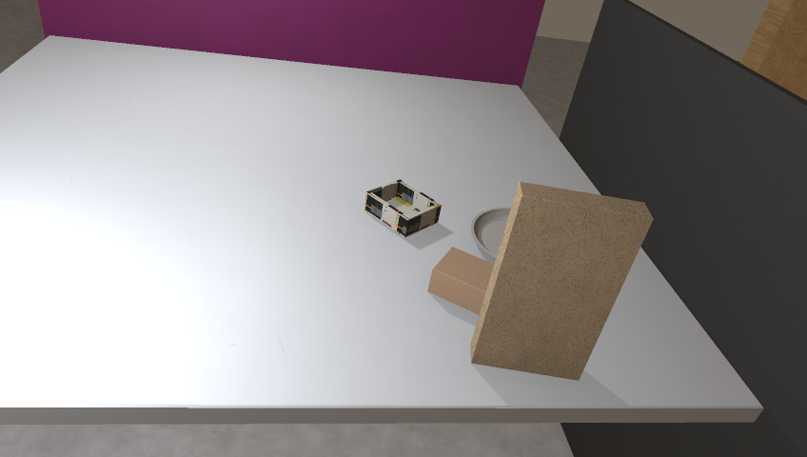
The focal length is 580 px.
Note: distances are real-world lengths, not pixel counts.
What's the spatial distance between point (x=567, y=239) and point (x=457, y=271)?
roughly 8.4 inches

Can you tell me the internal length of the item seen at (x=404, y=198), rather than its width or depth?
roughly 3.2 inches

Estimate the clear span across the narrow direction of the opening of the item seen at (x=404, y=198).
roughly 2.6 inches

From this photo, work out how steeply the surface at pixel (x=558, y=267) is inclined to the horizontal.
roughly 90°

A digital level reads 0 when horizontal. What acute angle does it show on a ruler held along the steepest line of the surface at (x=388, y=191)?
roughly 89°

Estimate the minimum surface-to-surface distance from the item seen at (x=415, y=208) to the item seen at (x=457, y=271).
roughly 3.5 inches

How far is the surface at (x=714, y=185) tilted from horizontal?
roughly 90°

